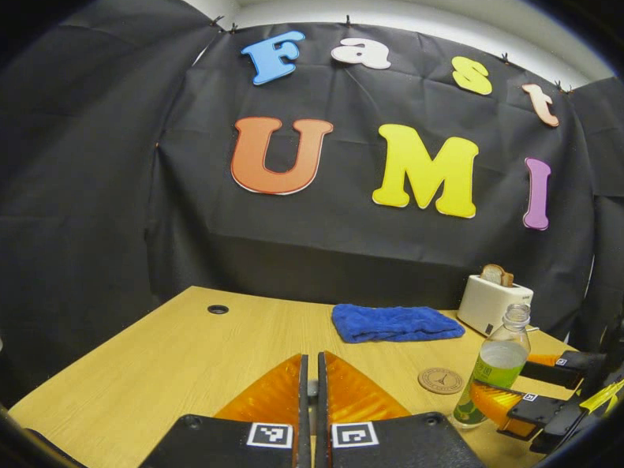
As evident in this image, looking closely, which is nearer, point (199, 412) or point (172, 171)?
point (199, 412)

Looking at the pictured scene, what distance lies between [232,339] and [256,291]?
11.28 inches

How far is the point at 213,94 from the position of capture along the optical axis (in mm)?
738

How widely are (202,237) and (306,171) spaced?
1.275 ft

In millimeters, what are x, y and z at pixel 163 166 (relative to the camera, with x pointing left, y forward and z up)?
(490, 710, 267)

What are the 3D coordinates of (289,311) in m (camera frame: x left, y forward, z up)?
(0.060, 0.627, -0.228)

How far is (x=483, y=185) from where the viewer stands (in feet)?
2.202

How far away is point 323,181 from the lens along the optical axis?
0.727m

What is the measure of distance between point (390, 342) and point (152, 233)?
30.80 inches

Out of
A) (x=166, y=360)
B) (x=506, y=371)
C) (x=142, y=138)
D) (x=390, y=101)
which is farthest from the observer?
(x=390, y=101)

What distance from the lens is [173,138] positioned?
70.4 centimetres

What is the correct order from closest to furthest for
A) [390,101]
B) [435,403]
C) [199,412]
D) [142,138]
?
[199,412] < [435,403] < [142,138] < [390,101]

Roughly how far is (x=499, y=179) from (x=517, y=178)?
0.091 metres

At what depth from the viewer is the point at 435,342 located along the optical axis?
1.591ft

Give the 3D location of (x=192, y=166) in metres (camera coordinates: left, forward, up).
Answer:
(0.378, 0.712, 0.252)

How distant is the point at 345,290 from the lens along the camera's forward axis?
703 millimetres

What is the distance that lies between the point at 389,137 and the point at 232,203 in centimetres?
53.3

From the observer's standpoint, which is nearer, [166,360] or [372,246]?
[166,360]

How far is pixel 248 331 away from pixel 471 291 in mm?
611

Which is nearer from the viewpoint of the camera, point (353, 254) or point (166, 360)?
point (166, 360)

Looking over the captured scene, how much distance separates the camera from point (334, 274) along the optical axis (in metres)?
0.703

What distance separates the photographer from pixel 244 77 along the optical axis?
2.497ft

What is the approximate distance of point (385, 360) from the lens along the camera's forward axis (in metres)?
0.410
